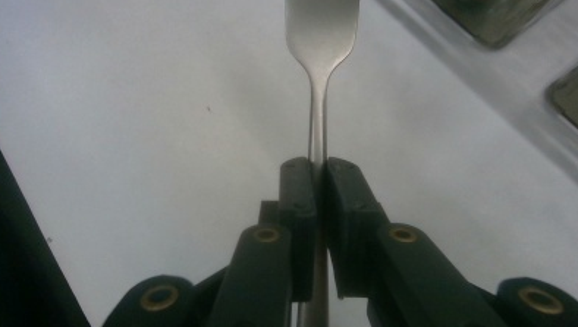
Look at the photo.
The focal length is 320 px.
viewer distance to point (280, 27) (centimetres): 19.5
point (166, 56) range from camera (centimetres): 19.7
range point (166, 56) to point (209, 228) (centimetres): 11.0
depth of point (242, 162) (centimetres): 17.6
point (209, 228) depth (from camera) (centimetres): 16.9
